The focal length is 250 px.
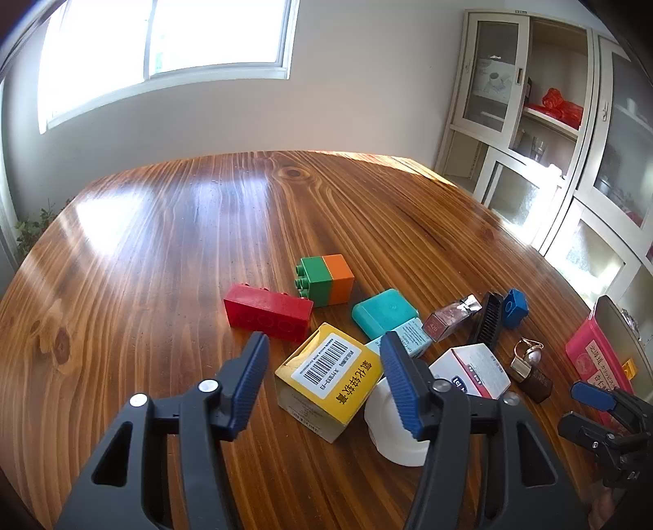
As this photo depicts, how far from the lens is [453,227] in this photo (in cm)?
37.6

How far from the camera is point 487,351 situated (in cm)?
16.1

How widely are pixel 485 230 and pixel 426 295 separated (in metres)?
0.27

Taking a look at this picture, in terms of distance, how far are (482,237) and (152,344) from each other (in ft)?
1.59

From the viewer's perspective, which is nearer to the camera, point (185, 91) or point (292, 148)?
point (185, 91)

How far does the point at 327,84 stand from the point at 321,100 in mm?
87

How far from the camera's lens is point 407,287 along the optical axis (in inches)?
9.77

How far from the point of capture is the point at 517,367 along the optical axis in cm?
16.1

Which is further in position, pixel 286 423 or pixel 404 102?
pixel 404 102

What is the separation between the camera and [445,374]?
12.7 centimetres

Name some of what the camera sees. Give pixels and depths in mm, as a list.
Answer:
- table (163,228): 280 mm

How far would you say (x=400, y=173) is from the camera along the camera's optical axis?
57.5cm

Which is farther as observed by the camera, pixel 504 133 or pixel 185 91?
pixel 504 133

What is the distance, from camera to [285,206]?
0.35 meters

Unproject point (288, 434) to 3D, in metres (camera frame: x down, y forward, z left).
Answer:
(0.101, 0.131, 0.021)

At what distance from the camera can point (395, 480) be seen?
0.11 meters

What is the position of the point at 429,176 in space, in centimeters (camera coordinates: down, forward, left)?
(-26.0, 60.2, -29.2)

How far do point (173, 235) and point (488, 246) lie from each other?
47.2 cm
